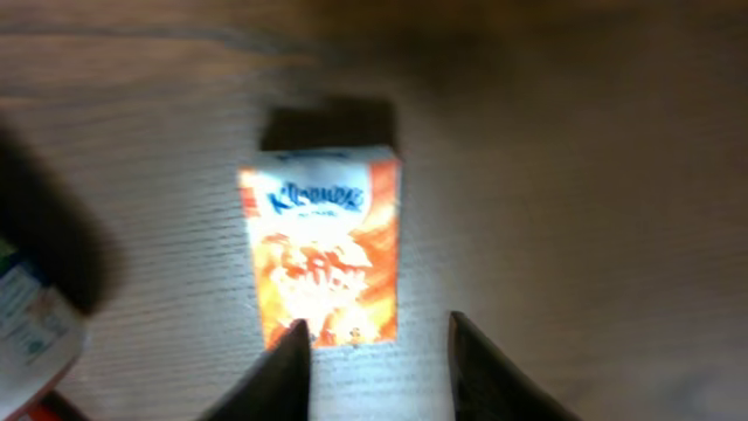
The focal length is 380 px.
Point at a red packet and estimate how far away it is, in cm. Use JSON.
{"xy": [320, 194], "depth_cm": 11.6}
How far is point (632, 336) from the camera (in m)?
0.185
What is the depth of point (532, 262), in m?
0.166
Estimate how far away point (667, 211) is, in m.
0.159
